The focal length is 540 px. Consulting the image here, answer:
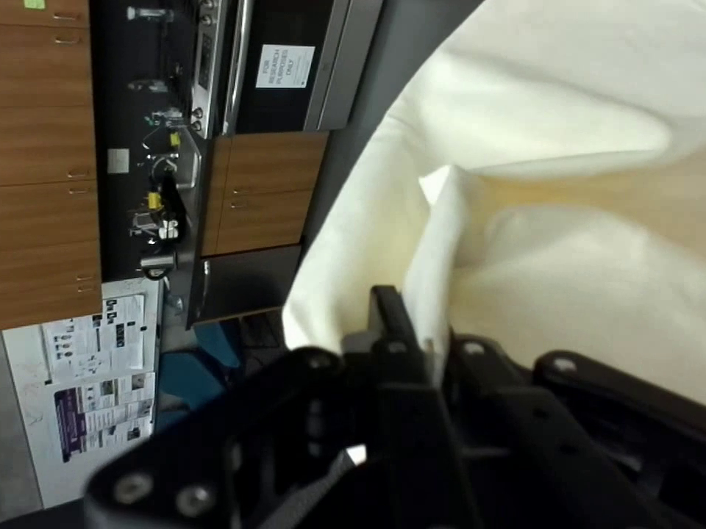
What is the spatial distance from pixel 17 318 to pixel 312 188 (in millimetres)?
2270

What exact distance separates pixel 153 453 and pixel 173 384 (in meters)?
6.470

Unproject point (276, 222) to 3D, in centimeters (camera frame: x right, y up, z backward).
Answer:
(-56.3, 30.9, -389.8)

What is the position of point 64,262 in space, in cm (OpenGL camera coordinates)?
(-194.3, 1.2, -348.9)

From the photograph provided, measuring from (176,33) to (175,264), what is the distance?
1873 mm

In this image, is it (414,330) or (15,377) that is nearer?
(414,330)

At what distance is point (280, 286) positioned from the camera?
4584 millimetres

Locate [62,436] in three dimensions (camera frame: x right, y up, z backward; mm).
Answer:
(-3292, -1956, -5863)

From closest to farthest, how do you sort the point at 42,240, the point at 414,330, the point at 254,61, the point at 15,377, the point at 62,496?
the point at 414,330, the point at 254,61, the point at 42,240, the point at 15,377, the point at 62,496

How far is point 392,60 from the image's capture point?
2.918m

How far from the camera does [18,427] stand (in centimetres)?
527.9

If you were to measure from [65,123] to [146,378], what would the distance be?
3.873 metres

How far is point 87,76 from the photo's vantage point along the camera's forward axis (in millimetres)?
2689

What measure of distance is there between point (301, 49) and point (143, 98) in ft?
3.520

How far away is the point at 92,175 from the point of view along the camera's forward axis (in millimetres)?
3128

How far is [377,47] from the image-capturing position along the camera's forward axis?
300.6 centimetres

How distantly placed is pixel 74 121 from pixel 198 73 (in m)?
0.750

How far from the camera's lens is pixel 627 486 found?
0.080 metres

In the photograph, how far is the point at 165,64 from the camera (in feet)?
10.016

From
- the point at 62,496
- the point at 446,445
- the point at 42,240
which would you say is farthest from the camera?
the point at 62,496

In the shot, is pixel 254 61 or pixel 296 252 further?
pixel 296 252

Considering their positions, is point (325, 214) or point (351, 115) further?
point (325, 214)

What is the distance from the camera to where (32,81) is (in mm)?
2553
